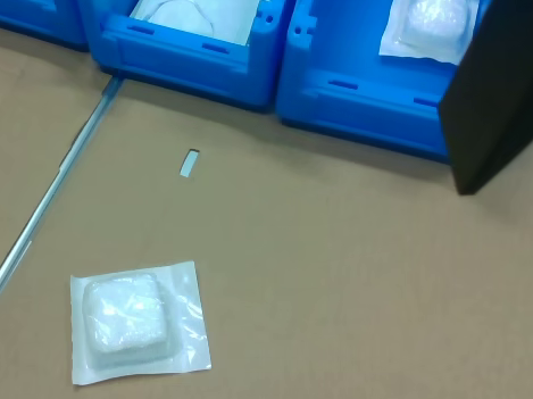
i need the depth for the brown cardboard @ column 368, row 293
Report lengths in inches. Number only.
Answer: 18.5
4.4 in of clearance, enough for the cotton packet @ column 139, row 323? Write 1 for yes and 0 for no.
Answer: 1
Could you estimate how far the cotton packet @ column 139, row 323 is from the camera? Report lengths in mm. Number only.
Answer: 426
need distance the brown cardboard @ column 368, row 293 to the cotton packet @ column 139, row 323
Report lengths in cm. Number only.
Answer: 15.8
